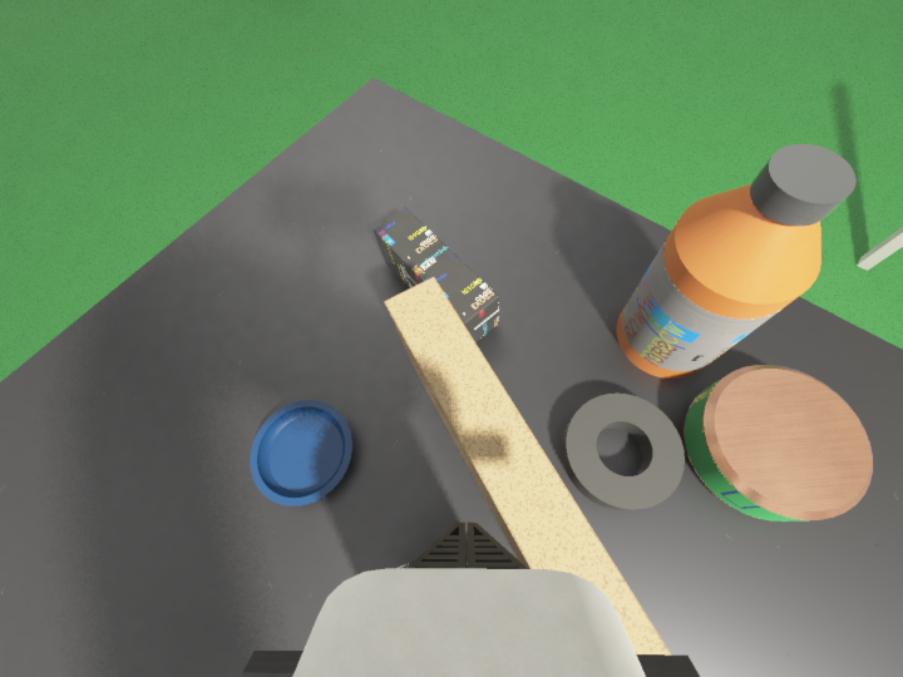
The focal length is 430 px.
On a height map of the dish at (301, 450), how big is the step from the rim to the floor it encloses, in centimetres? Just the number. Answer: 0.8
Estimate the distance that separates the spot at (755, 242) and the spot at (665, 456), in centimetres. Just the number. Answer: 12.9
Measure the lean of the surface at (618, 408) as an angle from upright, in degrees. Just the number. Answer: 90
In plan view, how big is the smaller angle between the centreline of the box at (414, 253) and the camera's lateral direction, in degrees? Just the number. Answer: 50
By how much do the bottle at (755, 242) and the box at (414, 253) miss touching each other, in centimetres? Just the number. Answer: 8.3
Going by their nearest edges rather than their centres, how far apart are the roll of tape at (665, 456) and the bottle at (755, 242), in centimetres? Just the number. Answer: 2.7
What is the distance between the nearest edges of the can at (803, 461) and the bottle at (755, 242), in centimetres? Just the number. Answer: 1.1
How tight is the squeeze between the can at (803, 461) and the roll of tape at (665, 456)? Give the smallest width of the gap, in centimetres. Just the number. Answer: 0.8
